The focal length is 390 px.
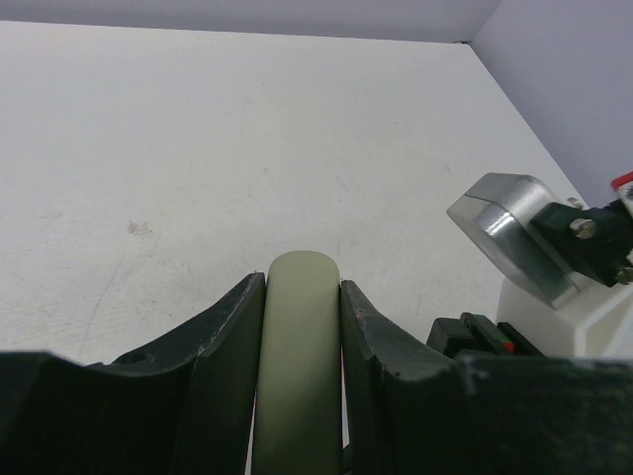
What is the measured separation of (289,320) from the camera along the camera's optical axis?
0.13 meters

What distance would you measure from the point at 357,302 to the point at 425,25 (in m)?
0.68

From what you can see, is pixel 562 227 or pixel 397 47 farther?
pixel 397 47

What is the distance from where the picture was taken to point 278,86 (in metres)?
0.48

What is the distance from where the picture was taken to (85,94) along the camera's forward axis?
0.37 m

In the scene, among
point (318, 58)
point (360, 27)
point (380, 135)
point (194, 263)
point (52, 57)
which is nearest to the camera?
point (194, 263)

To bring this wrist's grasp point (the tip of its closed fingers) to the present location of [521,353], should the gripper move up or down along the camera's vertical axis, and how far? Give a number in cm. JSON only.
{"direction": "down", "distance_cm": 2.3}

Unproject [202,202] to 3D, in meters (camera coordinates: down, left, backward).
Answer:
(-0.037, 0.105, -0.363)

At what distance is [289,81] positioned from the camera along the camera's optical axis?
0.49 metres

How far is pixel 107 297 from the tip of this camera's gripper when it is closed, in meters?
0.21

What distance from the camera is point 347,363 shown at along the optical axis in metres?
0.11

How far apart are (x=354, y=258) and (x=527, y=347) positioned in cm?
25.8

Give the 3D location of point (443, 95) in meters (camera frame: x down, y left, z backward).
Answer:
(-0.225, -0.198, -0.594)

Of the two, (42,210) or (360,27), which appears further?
(360,27)

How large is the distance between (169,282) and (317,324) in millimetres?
224

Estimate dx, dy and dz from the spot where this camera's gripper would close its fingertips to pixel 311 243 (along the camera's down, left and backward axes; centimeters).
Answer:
(-1.5, -0.2, -23.3)

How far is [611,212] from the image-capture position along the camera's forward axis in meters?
0.11

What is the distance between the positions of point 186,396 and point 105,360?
254 millimetres

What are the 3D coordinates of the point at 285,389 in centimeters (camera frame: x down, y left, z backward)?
(4.5, 0.9, -11.8)

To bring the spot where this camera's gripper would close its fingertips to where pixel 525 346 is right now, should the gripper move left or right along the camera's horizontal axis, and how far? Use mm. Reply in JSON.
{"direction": "right", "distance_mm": 80}

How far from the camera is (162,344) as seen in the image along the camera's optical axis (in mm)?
83

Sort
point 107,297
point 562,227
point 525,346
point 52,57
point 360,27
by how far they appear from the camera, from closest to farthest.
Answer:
point 562,227 < point 525,346 < point 107,297 < point 52,57 < point 360,27

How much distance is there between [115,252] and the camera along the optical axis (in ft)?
1.03

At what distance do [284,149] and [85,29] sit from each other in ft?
0.81

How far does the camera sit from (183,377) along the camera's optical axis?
0.205 feet

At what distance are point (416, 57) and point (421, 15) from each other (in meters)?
0.07

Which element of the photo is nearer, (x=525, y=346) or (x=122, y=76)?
(x=525, y=346)
